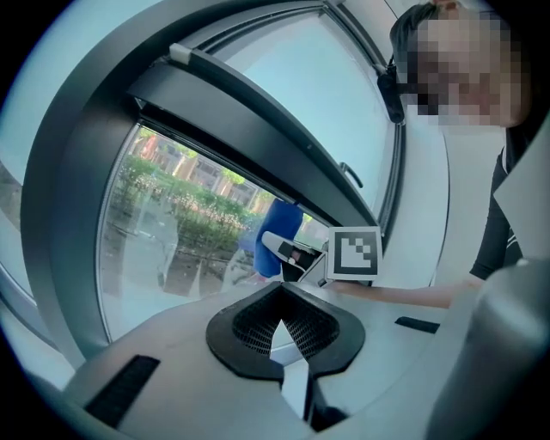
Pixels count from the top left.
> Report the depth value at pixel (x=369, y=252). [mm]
Approx. 127 mm
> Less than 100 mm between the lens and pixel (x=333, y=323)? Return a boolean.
True
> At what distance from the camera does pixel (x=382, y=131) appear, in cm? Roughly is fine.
Approx. 49 cm
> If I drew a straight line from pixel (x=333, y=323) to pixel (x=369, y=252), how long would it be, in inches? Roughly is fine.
Approx. 4 in
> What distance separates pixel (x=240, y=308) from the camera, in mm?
Approx. 64 mm
